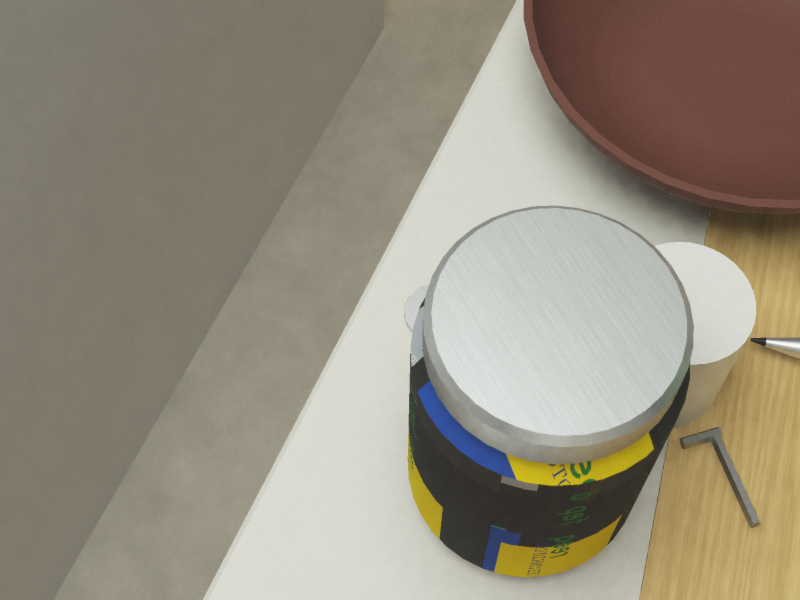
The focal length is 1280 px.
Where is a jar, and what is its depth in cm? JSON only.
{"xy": [543, 386], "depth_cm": 29.7}
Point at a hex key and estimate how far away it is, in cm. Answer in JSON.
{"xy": [727, 467], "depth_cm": 39.4}
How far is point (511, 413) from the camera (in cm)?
29.4
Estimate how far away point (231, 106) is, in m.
1.236
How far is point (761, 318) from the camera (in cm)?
42.1
